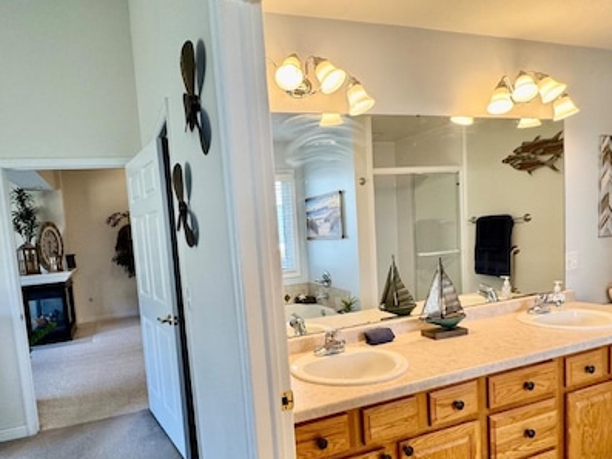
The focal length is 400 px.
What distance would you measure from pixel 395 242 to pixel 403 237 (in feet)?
0.20

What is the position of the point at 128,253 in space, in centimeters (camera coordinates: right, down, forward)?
(-314, 43, 651)

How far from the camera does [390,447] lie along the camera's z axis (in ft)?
4.84

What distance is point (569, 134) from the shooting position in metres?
2.93

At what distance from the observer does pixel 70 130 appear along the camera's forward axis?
2800 mm

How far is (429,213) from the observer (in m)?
2.52

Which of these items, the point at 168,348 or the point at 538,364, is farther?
the point at 168,348

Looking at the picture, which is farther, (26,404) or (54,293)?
(54,293)

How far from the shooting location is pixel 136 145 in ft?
9.83

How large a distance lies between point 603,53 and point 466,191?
136 cm

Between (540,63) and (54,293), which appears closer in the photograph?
(540,63)

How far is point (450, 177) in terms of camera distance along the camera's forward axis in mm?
2603

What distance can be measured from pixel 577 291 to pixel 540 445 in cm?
141

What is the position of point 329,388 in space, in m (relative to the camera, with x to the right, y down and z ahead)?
(0.08, 0.60, 1.46)

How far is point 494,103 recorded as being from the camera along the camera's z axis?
257 cm

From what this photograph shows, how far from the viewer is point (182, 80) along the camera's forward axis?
1.54m

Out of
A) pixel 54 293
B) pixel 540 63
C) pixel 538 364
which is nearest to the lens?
pixel 538 364

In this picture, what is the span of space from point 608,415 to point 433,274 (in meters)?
1.01

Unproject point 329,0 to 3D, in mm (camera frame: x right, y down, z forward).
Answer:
(79, -1059, 2012)

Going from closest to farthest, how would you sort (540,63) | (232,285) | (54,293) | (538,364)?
(232,285), (538,364), (540,63), (54,293)

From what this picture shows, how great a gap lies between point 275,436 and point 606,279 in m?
2.92

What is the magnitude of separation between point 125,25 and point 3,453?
3284 millimetres

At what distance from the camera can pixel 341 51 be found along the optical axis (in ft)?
7.19
